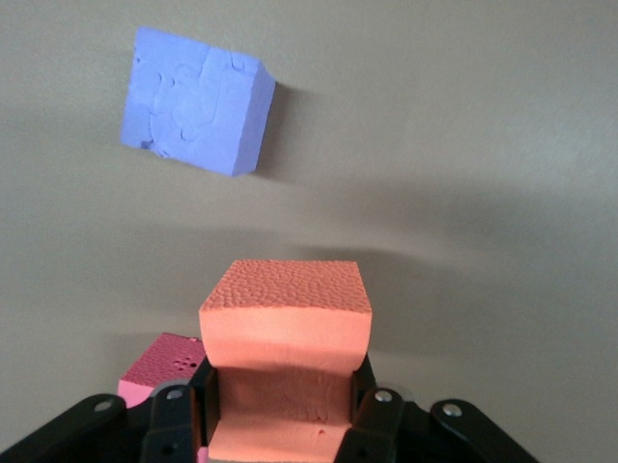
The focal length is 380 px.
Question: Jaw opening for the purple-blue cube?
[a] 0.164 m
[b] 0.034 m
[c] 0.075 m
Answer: c

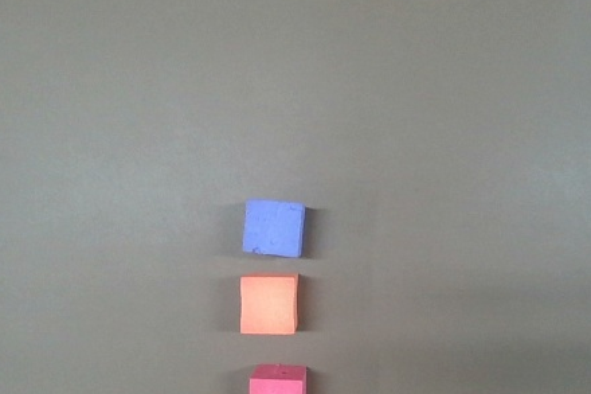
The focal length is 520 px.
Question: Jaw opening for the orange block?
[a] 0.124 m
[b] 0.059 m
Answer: b

